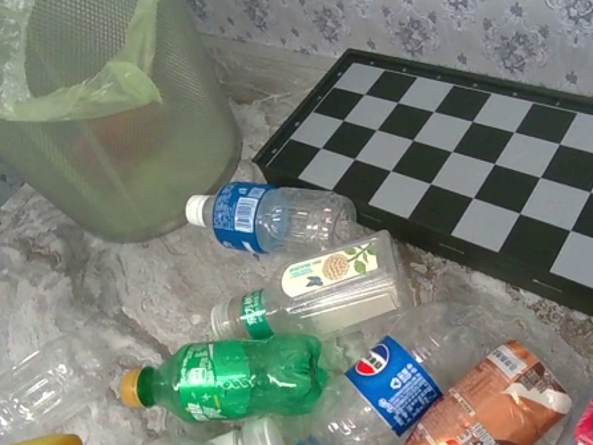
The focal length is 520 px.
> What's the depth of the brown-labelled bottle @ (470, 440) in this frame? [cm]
29.6 cm
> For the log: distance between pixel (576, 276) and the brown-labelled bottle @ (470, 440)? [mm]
143 mm
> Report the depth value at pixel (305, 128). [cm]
53.3 cm
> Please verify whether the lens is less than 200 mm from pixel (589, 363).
no
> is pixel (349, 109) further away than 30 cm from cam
yes
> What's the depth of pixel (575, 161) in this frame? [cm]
40.9 cm
